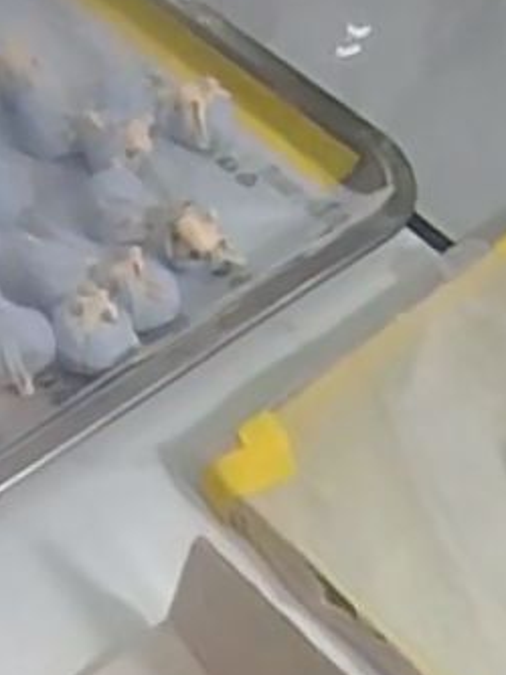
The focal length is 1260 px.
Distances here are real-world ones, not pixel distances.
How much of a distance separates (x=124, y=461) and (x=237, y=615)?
8.9cm

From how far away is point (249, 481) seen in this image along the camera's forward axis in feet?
1.351

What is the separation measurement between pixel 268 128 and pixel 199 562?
0.233m

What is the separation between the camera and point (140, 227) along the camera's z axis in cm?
47.6

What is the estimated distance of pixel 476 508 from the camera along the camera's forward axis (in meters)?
0.429

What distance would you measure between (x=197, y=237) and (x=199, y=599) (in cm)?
15.6

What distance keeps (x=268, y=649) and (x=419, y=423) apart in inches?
5.08

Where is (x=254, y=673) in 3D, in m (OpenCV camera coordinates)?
(0.000, 0.095, 0.353)

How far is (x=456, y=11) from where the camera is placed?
2.068 ft

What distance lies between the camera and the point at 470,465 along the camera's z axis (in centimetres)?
43.9

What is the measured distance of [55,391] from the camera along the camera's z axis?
441 mm

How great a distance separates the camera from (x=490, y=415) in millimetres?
455

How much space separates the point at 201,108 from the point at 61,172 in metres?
0.063

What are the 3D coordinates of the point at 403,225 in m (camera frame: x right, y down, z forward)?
(0.058, -0.043, 0.494)

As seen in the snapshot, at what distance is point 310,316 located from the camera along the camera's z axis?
1.551 ft

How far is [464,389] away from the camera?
1.510 feet

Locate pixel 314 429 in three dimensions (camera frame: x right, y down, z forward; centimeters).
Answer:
(2.1, 3.2, 43.2)
